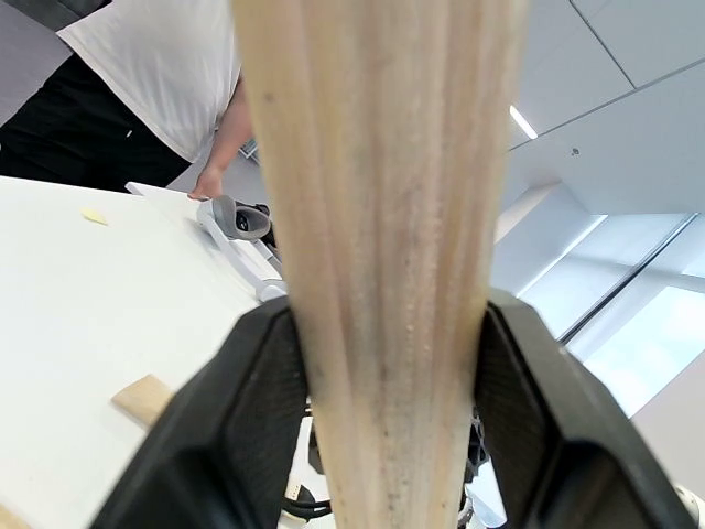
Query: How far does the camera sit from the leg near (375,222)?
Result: about 2.5 inches
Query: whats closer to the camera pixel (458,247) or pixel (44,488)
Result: pixel (458,247)
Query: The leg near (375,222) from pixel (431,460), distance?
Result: about 2.6 inches
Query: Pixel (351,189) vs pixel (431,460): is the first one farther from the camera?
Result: no
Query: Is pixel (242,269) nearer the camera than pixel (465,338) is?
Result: no
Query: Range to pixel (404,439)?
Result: about 3.3 inches
